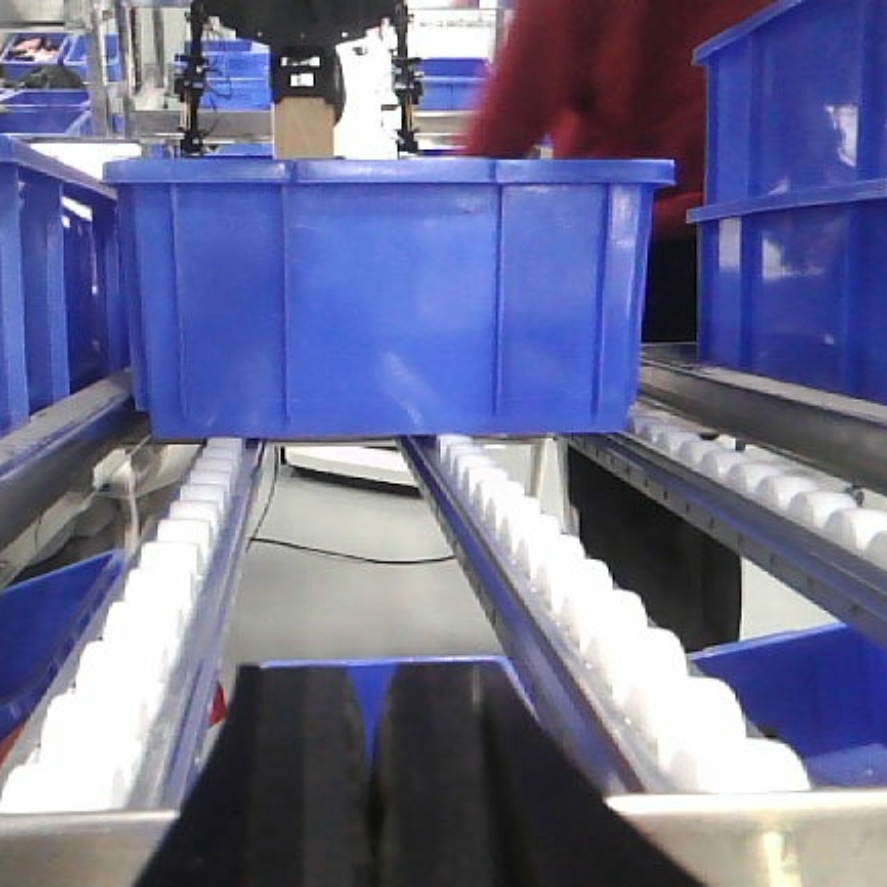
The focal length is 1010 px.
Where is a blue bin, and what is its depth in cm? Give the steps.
Position in the image: (324, 298)
Edges: (139, 299), (643, 296)
Size in pixels = √((643 − 139)² + (299 − 296)²) = 504 px
Actual size ≈ 33.1 cm
Depth = focal length × actual size ÷ size in pixels = 1010 × 33.1 ÷ 504 = 66.3 cm
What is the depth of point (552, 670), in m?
0.341
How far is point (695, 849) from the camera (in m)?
0.188
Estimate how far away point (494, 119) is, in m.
1.096
